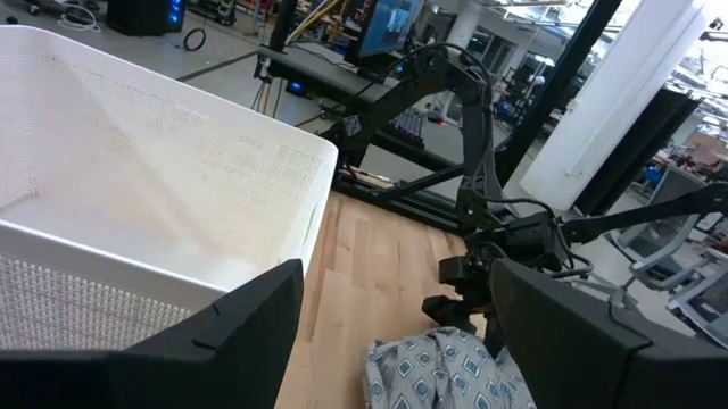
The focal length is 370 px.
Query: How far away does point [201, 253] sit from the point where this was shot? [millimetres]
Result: 509 mm
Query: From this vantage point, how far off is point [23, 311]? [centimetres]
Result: 21 cm
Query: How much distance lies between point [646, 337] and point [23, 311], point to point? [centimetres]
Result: 29 cm
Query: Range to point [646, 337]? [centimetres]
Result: 6 cm
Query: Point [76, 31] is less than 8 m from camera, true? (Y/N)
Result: Y
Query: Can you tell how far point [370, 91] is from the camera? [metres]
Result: 1.20 m
